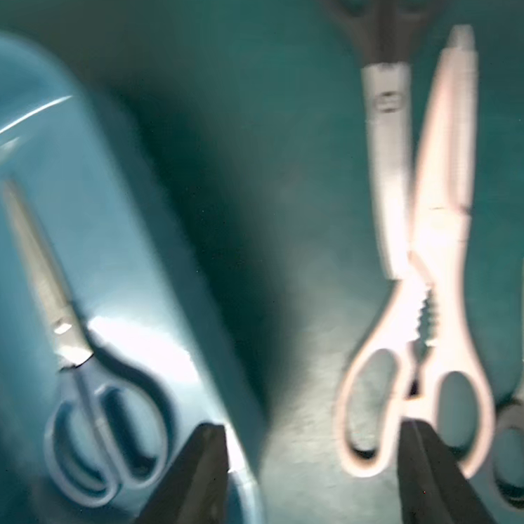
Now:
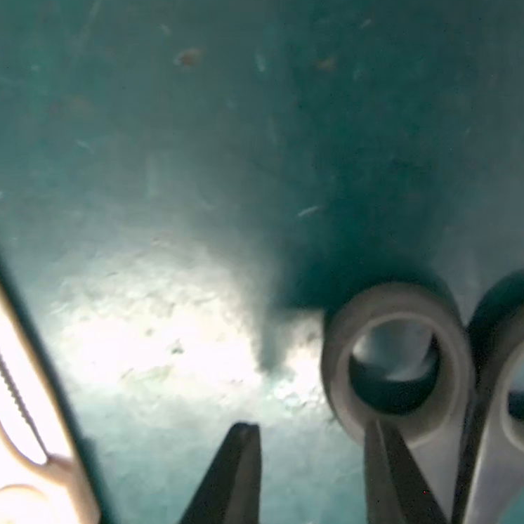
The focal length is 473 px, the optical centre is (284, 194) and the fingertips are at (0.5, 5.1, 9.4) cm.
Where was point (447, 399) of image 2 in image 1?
out of view
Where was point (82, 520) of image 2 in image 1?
[460, 240]
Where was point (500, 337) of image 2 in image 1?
out of view
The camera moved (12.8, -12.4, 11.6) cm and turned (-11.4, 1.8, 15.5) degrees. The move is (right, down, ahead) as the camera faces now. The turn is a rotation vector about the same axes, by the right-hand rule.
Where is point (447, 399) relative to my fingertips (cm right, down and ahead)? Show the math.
In image 1: out of view, so can't triangulate
Depth by eye ≈ 10.3 cm
Right of the camera ≈ 3.5 cm
Down from the camera ≈ 4.2 cm
From the fingertips = (right, down, depth) − fingertips = (3.5, 4.2, 10.3) − (0.5, 5.1, 9.4) = (3.0, -0.9, 0.9) cm
Is that point where the fingertips would close? maybe
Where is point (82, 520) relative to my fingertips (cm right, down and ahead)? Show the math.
In image 1: (460, 240)
Lens distortion: small
Without the rotation = (460, 240) rotated by (11.4, -1.8, -15.5) degrees = (438, 100)
Parallax in y = 100 − 520 = -420 px
Pixels from centre = 100 − 194 = -94 px
Depth = (focal length × move down − pixels from centre × move ahead) / parallax = (473 × (-12.4) − (-94) × 11.6) / (-420) = (-5865.2 − (-1090.4)) / (-420) = -4774.8 / (-420) = 11.4 cm
Right of the camera ≈ -4.9 cm
Down from the camera ≈ 7.3 cm
From the fingertips = (right, down, depth) − fingertips = (-4.9, 7.3, 11.4) − (0.5, 5.1, 9.4) = (-5.4, 2.2, 2.0) cm
Is that point where the fingertips would close? no
